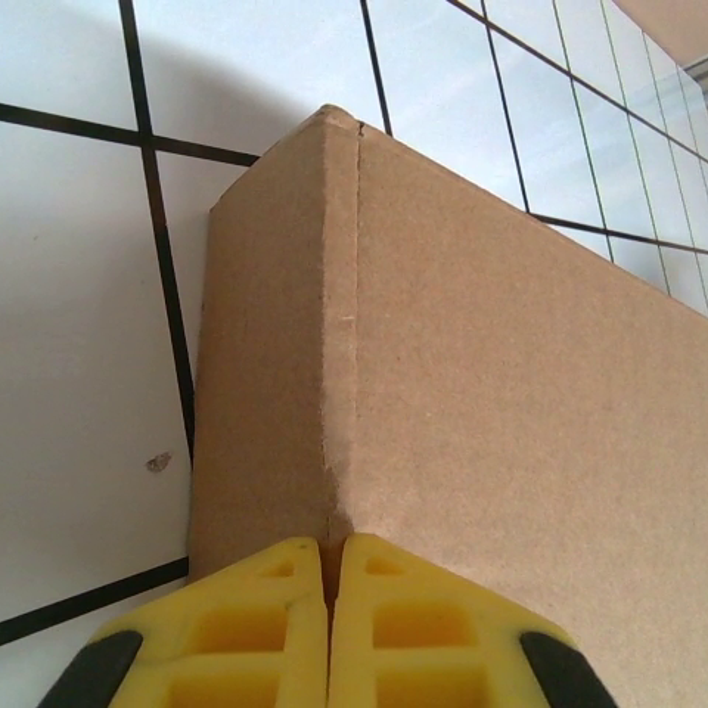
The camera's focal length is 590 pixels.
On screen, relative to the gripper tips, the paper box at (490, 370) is higher.
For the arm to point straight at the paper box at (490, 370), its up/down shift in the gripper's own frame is 12 millimetres up.
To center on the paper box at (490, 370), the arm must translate right.
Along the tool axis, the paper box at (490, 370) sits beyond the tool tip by 46 millimetres.
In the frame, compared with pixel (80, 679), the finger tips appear higher.
